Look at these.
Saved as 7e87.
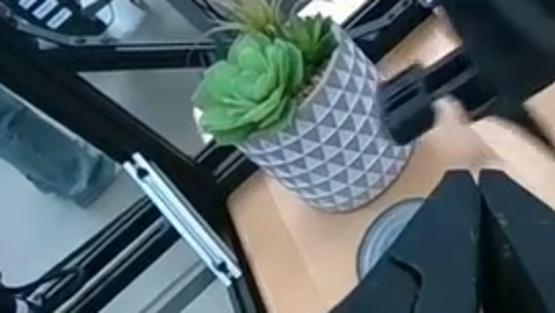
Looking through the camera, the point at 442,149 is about 0.570 m away.
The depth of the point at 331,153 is 0.544 m.
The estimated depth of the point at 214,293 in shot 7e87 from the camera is 0.664 m.
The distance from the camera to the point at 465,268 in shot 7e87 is 0.071 m.
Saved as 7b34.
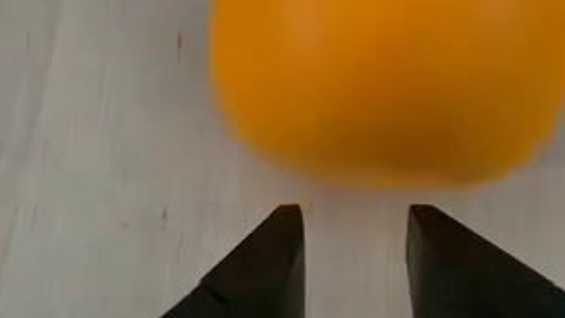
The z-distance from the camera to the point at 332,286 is 0.157 m.
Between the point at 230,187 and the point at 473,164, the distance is 0.065 m.
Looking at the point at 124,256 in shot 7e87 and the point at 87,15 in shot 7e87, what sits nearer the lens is the point at 124,256 in shot 7e87.
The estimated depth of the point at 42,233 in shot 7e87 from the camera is 2.830 m.
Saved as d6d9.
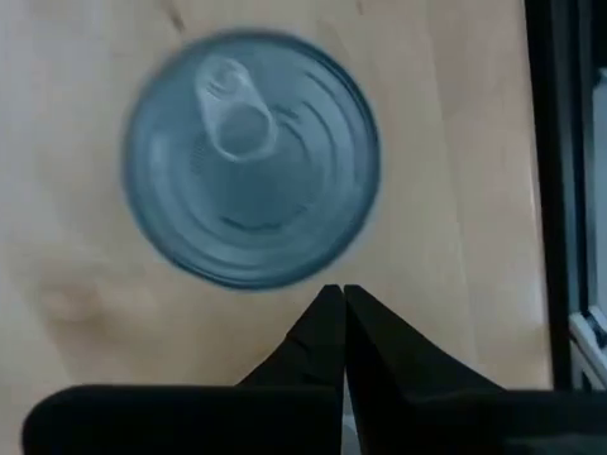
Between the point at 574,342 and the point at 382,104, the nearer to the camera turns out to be the point at 382,104.
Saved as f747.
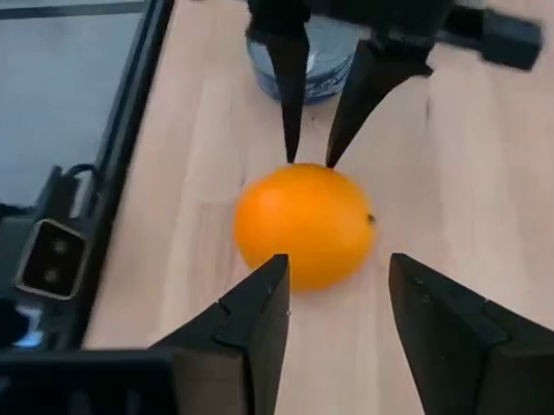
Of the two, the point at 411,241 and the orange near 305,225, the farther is the point at 411,241.
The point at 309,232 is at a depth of 0.187 m.
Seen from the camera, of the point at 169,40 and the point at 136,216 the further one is the point at 169,40.
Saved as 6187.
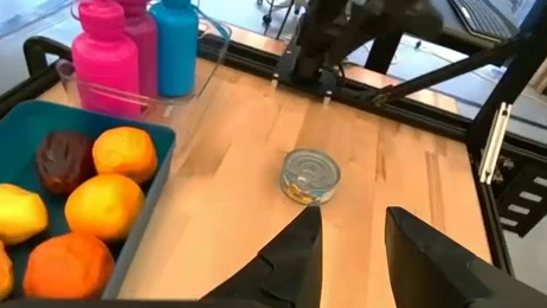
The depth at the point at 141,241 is 0.450 m.
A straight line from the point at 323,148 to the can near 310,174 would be 0.104 m long.
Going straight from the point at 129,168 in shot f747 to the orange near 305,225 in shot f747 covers 0.179 m.
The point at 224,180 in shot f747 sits 0.285 m from the camera.
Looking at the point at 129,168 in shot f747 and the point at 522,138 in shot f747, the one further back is the point at 129,168 in shot f747.
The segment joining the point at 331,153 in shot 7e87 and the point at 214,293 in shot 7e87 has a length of 0.201 m.
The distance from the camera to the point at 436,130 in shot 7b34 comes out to 0.117 m.
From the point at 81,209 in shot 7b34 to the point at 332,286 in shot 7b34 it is 0.066 m.
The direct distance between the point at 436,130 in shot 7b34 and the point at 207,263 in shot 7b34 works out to 0.070 m.
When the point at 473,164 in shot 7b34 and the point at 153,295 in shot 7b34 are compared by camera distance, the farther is the point at 153,295 in shot 7b34.
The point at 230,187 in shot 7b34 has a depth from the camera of 0.163 m.
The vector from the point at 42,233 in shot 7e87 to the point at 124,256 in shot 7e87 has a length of 2.187 m.
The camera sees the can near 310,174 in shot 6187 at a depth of 0.554 m.
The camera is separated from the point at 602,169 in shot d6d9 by 0.229 m.
